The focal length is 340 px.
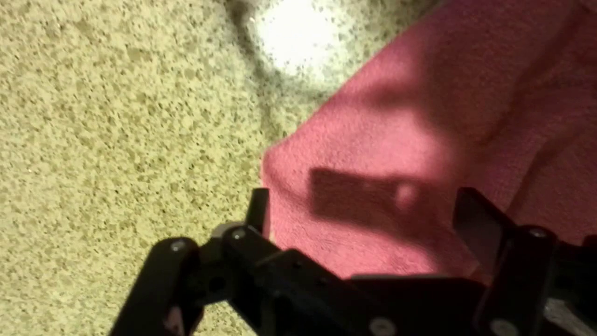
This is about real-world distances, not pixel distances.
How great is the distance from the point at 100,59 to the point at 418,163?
0.230 metres

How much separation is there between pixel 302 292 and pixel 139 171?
0.223 m

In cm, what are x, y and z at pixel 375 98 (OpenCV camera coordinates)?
(4.5, -4.2, 20.6)

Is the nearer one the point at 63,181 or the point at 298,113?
the point at 298,113

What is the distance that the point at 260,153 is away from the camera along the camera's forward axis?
0.239 meters

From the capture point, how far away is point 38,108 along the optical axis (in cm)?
26.7

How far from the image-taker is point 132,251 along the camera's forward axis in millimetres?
290

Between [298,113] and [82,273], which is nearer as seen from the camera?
[298,113]

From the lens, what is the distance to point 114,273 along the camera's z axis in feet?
0.991

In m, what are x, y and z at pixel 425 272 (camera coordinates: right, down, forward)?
(0.081, 0.067, 0.223)

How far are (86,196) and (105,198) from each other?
0.71 inches

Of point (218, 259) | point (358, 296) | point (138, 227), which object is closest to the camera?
point (358, 296)

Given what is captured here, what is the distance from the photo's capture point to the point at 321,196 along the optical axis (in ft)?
0.750

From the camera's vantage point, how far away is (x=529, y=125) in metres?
0.193

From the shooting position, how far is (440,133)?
0.204 m

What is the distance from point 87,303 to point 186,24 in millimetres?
271

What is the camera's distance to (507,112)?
196 millimetres

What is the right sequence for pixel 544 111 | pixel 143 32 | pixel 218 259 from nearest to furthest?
1. pixel 218 259
2. pixel 544 111
3. pixel 143 32

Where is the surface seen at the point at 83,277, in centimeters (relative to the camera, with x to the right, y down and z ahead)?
(-19.8, 9.9, 31.2)

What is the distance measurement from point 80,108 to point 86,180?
0.059 metres

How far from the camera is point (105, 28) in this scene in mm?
236

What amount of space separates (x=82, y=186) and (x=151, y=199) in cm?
6.2

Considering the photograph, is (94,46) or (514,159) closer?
(514,159)
